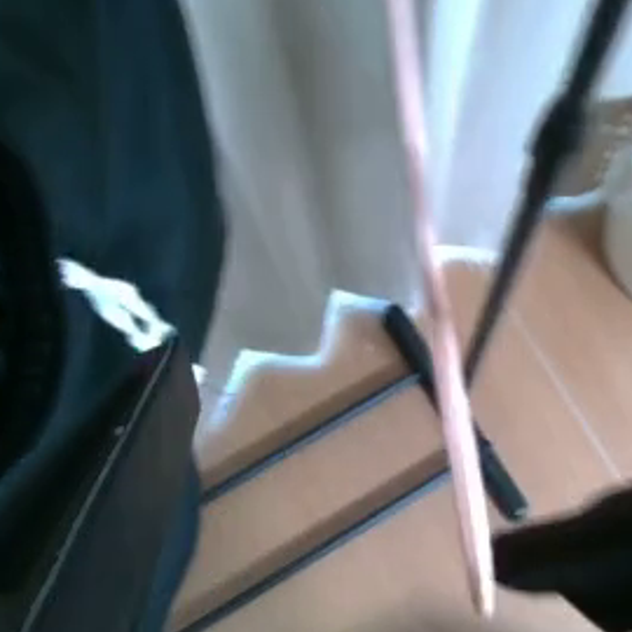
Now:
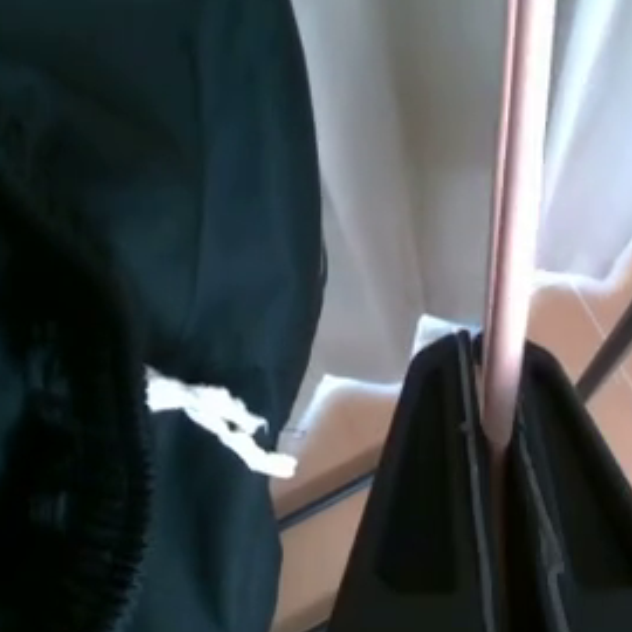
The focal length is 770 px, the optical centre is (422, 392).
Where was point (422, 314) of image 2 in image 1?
[334, 289]
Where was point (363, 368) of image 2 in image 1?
[279, 340]
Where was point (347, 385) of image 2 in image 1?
[266, 359]
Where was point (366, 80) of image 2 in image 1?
[256, 55]
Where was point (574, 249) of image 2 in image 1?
[475, 223]
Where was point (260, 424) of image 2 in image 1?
[170, 331]
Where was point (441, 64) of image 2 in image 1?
[326, 41]
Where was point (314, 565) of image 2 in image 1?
[242, 535]
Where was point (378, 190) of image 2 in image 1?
[276, 161]
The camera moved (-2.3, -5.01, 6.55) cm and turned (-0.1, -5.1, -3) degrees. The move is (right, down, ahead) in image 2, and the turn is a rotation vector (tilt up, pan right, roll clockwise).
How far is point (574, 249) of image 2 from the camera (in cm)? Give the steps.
In image 1: (475, 223)
Lens distortion: small
Corrected for the turn = (475, 223) rotated by (0.1, 5.1, 3) degrees = (553, 225)
Parallax in y = 225 - 249 = -24 px
Pixels from centre = 225 - 392 = -167 px
Depth = (focal length × move down - pixels from centre × move ahead) / parallax = (770 × (-5.01) - (-167) × 6.55) / (-24) = (-3857.7 - (-1093.85)) / (-24) = -2763.85 / (-24) = 115.2 cm
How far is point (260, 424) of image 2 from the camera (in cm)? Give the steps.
In image 1: (170, 331)
Lens distortion: small
Corrected for the turn = (170, 331) rotated by (0.1, 5.1, 3) degrees = (247, 320)
Parallax in y = 320 - 424 = -104 px
Pixels from centre = 320 - 392 = -72 px
Depth = (focal length × move down - pixels from centre × move ahead) / parallax = (770 × (-5.01) - (-72) × 6.55) / (-104) = (-3857.7 - (-471.6)) / (-104) = -3386.1 / (-104) = 32.6 cm
